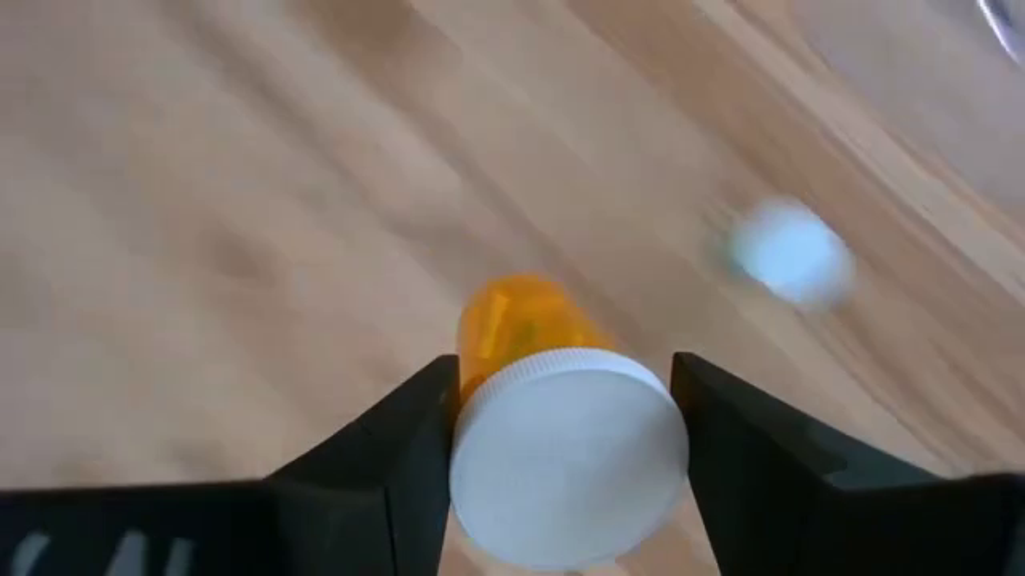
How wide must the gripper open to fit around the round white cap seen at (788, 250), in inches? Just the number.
1.4

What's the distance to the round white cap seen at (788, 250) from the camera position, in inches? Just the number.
8.6

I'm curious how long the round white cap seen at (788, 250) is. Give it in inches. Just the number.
2.0

